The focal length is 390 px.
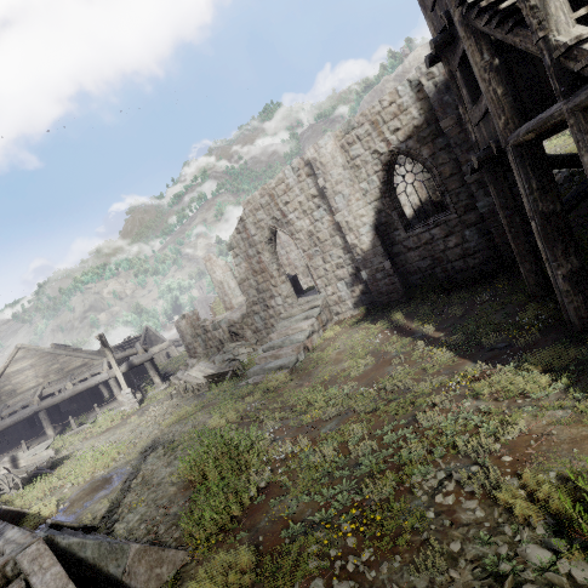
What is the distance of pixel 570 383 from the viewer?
6.14m

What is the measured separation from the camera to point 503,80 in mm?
7496

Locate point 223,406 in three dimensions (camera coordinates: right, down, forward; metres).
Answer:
(-2.39, 3.76, 12.80)

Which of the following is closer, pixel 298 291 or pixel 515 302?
pixel 515 302

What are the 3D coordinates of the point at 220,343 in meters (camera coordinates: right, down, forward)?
(-4.69, 3.10, 23.89)

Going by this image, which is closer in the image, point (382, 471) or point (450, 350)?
point (382, 471)

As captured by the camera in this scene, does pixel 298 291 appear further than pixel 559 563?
Yes

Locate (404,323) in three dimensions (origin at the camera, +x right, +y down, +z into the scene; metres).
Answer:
(3.89, 1.04, 14.43)

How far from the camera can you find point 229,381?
17197 mm

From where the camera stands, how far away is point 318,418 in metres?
8.95

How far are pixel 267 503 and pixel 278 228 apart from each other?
1416 cm

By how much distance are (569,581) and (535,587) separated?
275 mm

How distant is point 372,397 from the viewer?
9.00 m

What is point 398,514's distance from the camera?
16.2ft

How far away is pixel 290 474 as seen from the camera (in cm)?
697

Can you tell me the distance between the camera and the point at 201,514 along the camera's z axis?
6.28m

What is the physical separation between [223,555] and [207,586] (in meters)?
0.50

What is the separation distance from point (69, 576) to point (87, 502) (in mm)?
6364

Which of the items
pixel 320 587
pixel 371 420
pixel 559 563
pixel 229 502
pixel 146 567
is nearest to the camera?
pixel 559 563

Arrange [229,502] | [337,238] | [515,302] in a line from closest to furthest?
1. [229,502]
2. [515,302]
3. [337,238]

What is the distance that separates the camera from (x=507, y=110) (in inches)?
299

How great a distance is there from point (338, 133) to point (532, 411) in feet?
42.6

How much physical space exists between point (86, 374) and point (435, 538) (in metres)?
24.5
